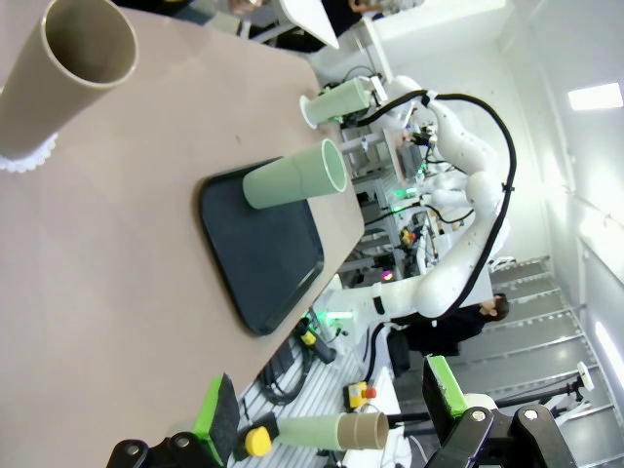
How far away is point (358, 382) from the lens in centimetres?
123.1

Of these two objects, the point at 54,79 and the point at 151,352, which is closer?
the point at 54,79

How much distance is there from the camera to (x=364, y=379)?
120.9cm

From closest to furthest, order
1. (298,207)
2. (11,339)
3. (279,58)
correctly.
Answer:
1. (11,339)
2. (298,207)
3. (279,58)

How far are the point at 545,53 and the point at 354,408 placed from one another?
3768 mm

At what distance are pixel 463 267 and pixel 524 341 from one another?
3.535 metres

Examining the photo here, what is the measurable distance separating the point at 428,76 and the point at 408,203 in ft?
8.658

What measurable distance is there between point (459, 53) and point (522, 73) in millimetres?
868

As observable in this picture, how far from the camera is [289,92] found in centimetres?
86.2

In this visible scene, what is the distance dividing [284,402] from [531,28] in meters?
4.086

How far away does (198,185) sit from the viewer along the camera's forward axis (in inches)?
19.50

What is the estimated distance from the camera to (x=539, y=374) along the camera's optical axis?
300.7 cm

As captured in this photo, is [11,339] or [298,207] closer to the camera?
[11,339]

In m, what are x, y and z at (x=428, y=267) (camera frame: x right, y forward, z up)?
(0.889, 2.594, -0.207)

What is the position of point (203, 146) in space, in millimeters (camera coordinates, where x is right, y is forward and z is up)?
(-166, 519, 144)

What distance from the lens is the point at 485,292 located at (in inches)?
86.50

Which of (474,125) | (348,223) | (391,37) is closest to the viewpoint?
(348,223)

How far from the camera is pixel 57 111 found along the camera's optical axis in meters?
0.196

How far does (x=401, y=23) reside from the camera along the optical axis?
3.197 metres

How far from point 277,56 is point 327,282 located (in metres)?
0.596

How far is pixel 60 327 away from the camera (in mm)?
268

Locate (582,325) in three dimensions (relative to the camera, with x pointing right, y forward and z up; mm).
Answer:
(3294, 3330, -1029)

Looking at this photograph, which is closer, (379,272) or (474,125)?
(379,272)
